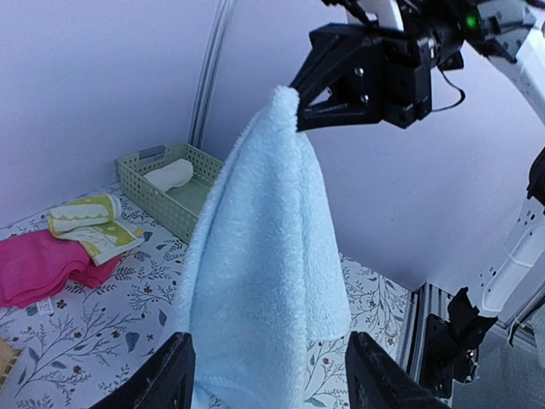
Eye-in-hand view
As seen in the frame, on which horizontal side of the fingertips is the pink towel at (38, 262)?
Left.
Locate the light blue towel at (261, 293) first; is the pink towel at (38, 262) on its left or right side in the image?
Left.
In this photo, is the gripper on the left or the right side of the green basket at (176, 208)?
Right.
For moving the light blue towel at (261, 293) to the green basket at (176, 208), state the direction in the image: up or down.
Up.
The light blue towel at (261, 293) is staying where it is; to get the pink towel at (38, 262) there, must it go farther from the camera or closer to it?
Closer.
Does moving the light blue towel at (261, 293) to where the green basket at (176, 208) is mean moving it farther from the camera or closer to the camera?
Farther.
